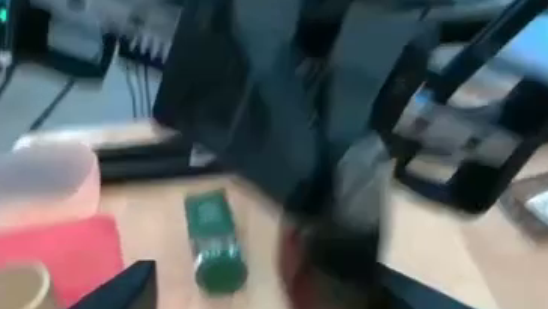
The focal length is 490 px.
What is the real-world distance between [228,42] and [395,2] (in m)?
0.049

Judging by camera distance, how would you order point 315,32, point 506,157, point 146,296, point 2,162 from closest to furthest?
point 146,296, point 315,32, point 506,157, point 2,162

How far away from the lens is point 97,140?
65.9cm

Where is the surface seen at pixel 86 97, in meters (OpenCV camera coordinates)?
(-1.249, -0.384, 3.133)

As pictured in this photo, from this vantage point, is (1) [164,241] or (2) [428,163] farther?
(1) [164,241]

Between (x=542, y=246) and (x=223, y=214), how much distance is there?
26.3 centimetres

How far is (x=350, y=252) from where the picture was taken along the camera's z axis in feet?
0.303

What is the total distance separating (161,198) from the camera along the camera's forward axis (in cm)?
54.1

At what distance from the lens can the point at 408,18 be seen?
14.7 cm

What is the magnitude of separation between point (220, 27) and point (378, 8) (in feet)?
0.146

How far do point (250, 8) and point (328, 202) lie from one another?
6.5 cm

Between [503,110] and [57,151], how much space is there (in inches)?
18.89

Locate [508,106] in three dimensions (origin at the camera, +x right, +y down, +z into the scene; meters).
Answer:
(0.080, -0.016, 0.183)

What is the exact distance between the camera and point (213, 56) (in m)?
0.142

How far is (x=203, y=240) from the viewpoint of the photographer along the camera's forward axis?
403mm

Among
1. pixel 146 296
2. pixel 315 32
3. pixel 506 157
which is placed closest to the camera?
pixel 146 296

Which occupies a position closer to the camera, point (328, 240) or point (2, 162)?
point (328, 240)

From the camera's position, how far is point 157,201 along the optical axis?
535 mm

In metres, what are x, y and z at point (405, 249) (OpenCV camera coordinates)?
(0.112, 0.083, 0.437)

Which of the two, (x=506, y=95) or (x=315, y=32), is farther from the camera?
(x=506, y=95)

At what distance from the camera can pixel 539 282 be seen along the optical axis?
39.2 centimetres

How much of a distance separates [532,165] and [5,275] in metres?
0.494

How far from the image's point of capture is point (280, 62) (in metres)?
0.119
